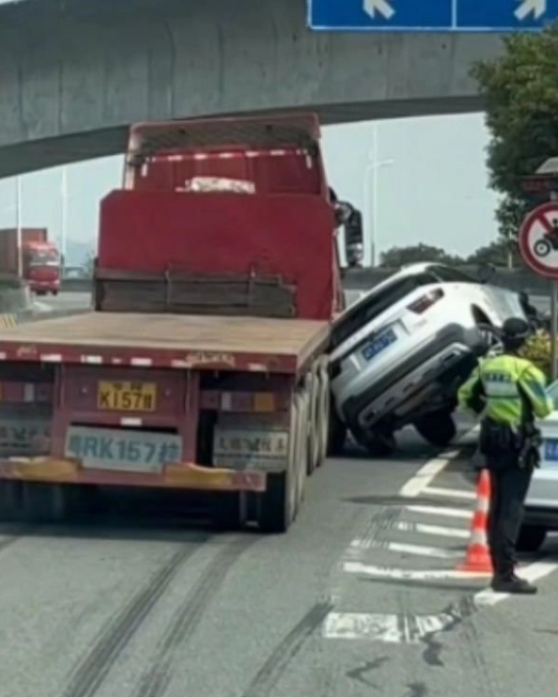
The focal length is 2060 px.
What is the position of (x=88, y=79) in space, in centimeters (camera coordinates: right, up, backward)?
(-438, 619, -4726)

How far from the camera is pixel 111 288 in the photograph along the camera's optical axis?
19798 mm

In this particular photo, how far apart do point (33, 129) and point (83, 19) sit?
3.01 metres

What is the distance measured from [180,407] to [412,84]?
2534cm

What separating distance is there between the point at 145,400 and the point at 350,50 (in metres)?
26.3

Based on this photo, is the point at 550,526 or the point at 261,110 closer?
the point at 550,526

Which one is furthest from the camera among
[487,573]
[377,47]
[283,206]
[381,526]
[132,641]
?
[377,47]

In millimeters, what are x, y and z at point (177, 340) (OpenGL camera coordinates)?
(-766, 60, -15502)

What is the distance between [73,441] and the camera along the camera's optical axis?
15.1 meters

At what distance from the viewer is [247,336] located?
53.6 ft

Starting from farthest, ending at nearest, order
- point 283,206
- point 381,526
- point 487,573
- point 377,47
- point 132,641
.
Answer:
point 377,47, point 283,206, point 381,526, point 487,573, point 132,641

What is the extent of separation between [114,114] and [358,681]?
37.6 m

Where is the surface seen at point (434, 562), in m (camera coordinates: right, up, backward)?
(1.07, -1.47, -14.30)

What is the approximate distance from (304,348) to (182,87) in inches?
1157

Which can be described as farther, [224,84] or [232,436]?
[224,84]

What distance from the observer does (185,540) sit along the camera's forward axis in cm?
1513

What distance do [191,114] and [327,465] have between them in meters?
23.1

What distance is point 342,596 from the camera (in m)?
12.4

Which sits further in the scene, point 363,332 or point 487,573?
point 363,332

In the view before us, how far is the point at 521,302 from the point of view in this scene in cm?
2667

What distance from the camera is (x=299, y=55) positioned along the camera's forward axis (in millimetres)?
41797

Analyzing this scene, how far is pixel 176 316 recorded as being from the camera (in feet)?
62.6

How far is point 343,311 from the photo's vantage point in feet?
74.1
